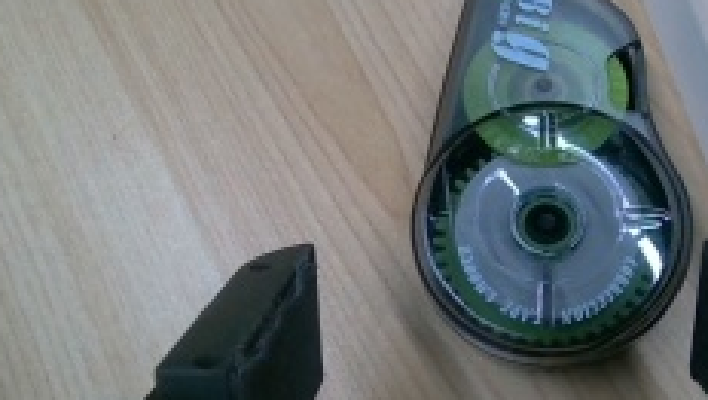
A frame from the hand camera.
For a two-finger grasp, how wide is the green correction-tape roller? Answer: 4 centimetres.
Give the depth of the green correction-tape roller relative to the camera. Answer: 12 centimetres.
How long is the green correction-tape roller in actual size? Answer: 7 centimetres.
